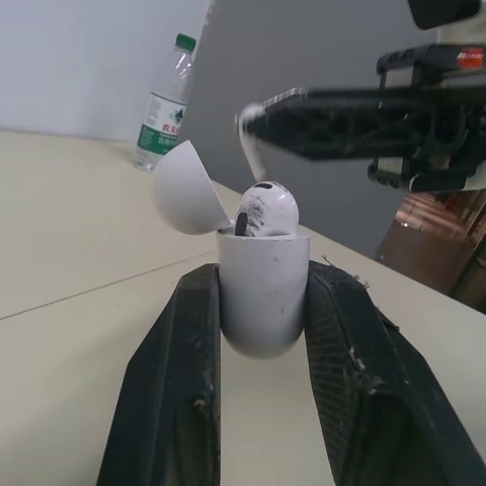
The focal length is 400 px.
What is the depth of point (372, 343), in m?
0.065
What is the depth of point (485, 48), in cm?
15.9
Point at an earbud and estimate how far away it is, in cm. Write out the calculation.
Location: (267, 208)
Endpoints: (238, 209), (298, 209)
Apparent size = 298 - 238 = 60 px
Physical size ~ 1.3 cm
Depth = focal length * physical size / apparent size = 400 * 1.3 / 60 = 8.7 cm
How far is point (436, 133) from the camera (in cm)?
16.3
